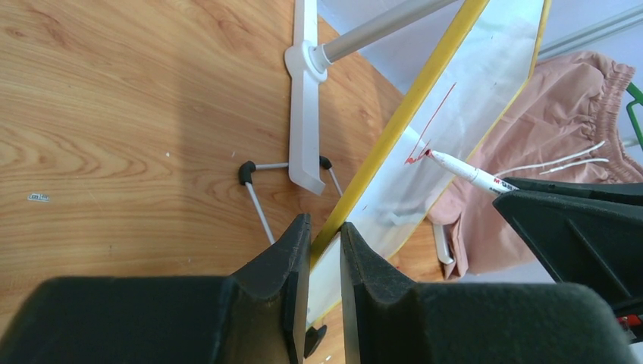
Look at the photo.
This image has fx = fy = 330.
If the tiny white tag seen at (41, 197) were pushed sideways until it fit snugly against the marker seen at (485, 181), which way would it travel in the photo, left or right? -> Right
If a card slides sideways across the lens and the marker seen at (485, 181) is still visible after the tiny white tag seen at (41, 197) is hidden, which side did the card come from, right or left? -> Left
